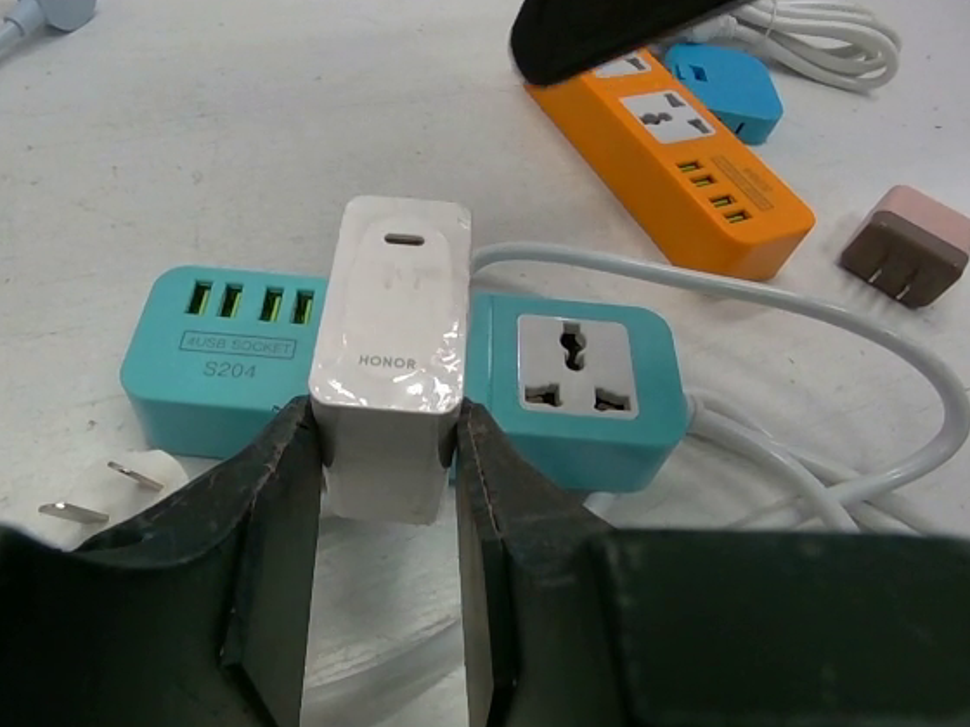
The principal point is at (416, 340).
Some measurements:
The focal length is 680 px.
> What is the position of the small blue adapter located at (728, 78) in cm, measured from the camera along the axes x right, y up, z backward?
(16.7, 14.0, -36.1)
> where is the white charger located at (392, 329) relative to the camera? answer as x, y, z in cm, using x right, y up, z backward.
(-0.5, 0.2, -13.3)
